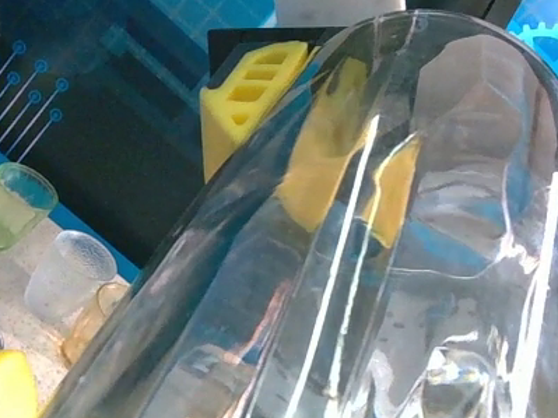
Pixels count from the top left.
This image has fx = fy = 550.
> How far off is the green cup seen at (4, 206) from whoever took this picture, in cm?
59.1 centimeters
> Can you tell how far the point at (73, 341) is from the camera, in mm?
572 millimeters
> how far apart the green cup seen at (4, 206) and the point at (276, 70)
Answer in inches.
20.2 inches
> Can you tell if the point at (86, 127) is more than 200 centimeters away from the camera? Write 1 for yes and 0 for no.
0
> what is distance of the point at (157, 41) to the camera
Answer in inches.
28.2 inches
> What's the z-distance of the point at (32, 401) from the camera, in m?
0.097 meters
